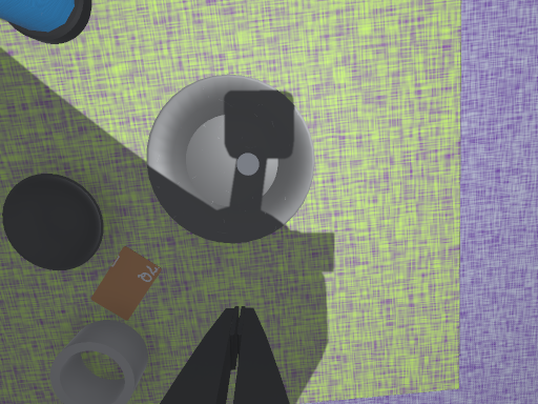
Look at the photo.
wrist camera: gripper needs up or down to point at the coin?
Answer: Up
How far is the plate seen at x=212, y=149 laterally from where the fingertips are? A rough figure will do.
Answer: 0.05 metres to the left
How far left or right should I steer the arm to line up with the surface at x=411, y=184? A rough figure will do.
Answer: 0.18 metres to the right
